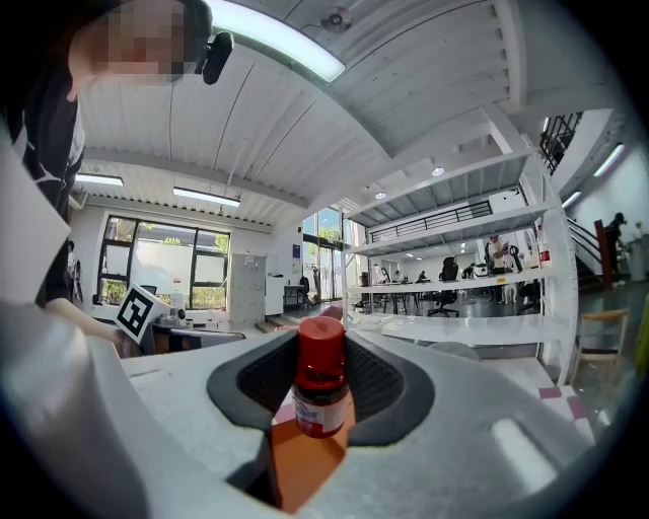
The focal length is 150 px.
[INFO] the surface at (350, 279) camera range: 6.765 metres
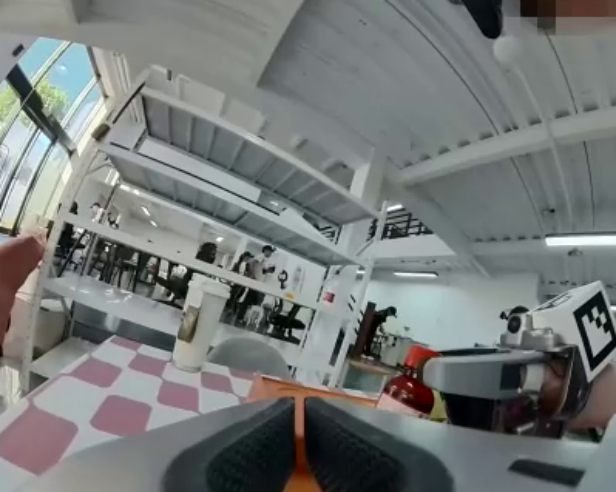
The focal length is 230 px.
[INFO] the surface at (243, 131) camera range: 1.395 metres
